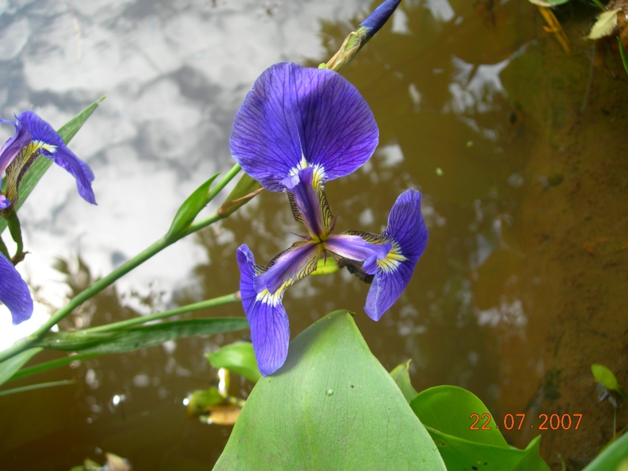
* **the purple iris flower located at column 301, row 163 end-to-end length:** 3.0 inches
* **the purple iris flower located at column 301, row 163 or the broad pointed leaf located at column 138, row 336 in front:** the purple iris flower
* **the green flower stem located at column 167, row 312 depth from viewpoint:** 6.4 inches
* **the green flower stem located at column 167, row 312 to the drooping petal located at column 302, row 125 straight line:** 2.9 inches
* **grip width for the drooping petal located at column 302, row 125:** 1.4 inches
